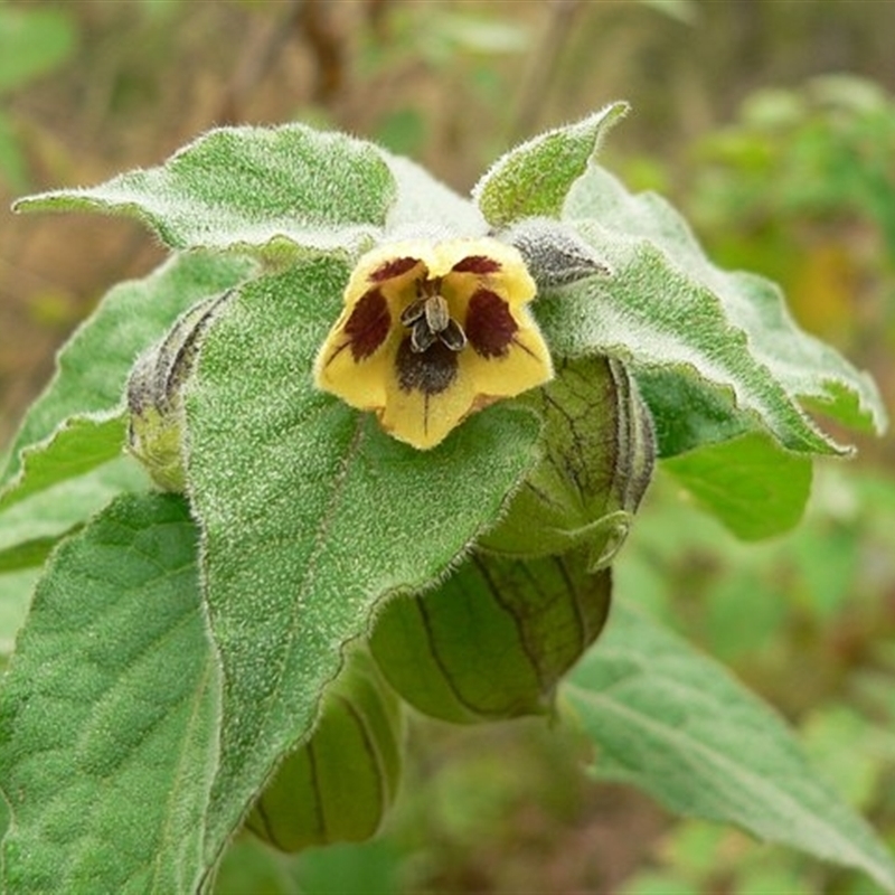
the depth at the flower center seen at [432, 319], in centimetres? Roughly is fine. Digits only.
17

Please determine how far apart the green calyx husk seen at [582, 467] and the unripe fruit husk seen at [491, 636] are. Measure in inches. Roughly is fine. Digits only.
1

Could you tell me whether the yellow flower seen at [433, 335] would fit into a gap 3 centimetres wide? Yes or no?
yes

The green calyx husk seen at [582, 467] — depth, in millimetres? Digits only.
178

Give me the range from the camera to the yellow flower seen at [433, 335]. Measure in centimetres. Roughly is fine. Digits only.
18

